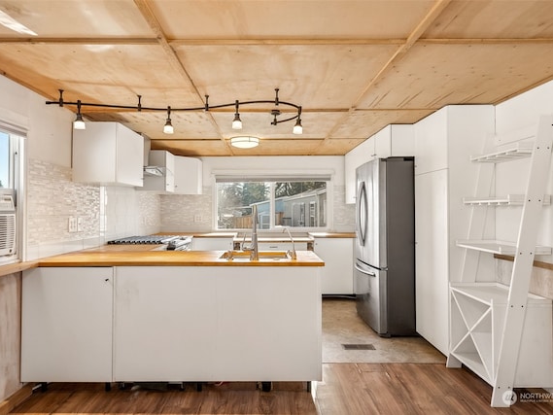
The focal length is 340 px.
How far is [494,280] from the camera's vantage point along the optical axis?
2.91 m

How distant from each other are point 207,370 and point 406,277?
84.1 inches

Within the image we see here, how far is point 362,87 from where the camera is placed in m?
2.51

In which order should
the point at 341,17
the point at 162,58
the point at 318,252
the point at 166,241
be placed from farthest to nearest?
1. the point at 318,252
2. the point at 166,241
3. the point at 162,58
4. the point at 341,17

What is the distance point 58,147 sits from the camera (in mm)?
2757

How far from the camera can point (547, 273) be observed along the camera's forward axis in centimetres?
240

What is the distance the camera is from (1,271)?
6.59 ft

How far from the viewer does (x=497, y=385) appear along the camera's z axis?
7.46 feet

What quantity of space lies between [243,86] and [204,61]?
45 cm

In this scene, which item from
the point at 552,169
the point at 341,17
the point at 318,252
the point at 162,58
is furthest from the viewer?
the point at 318,252

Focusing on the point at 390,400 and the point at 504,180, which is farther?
the point at 504,180

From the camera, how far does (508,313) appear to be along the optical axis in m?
2.27

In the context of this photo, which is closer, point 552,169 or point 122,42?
point 122,42

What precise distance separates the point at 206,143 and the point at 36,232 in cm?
236

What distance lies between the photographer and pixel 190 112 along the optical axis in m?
3.00

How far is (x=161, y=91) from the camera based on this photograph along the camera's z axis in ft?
8.25

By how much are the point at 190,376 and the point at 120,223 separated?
7.35 feet

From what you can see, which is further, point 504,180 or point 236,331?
point 504,180

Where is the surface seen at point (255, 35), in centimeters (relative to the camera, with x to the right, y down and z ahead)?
(-11, -87, 175)

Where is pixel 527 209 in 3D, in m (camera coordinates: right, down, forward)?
(1.58, 0.01, 2.24)

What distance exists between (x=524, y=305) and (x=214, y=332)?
2.04m

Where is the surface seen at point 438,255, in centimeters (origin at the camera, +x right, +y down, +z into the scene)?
(142, 42, 308)

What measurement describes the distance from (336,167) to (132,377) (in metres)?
4.16
